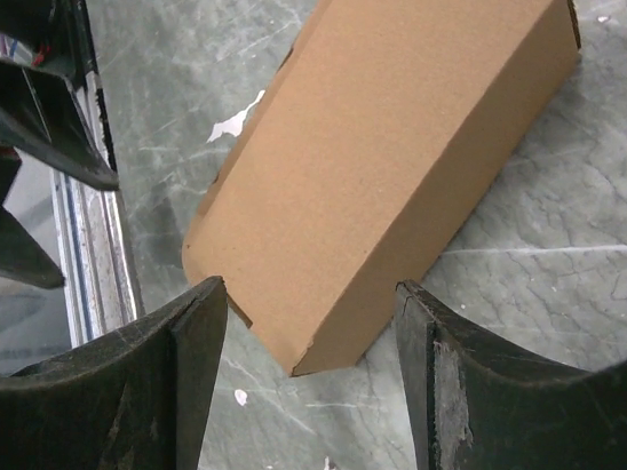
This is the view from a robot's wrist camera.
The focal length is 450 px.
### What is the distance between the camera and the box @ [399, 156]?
I'd estimate 0.173m.

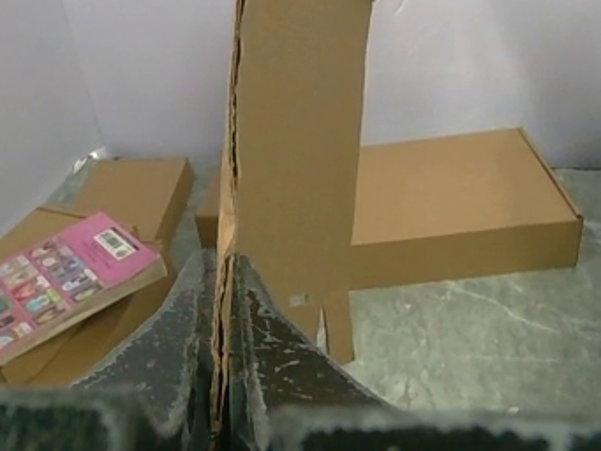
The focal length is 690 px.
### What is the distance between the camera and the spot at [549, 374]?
I'd estimate 0.606m.

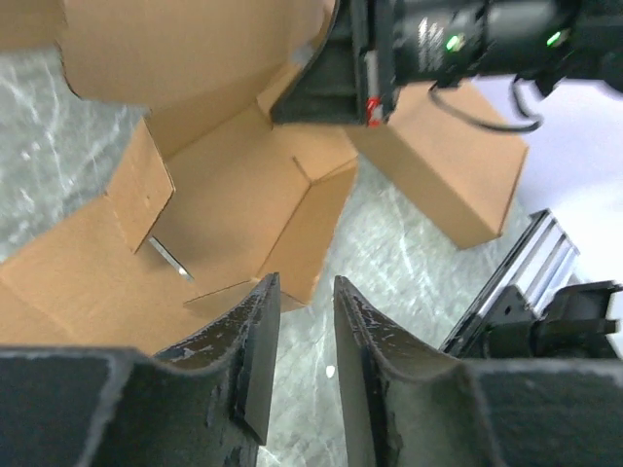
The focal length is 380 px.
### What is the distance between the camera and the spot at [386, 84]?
I'd estimate 0.254m.

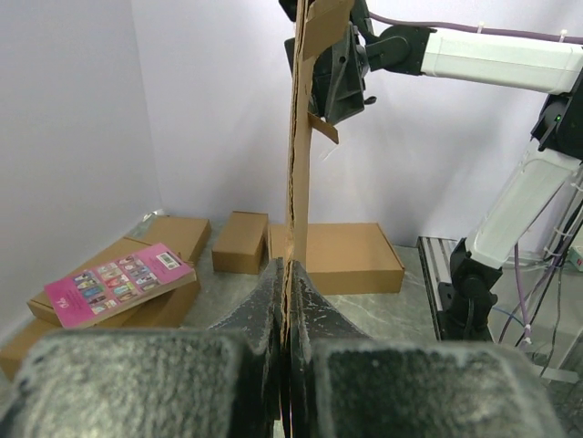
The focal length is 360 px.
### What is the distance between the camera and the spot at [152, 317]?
I'd estimate 0.556m.

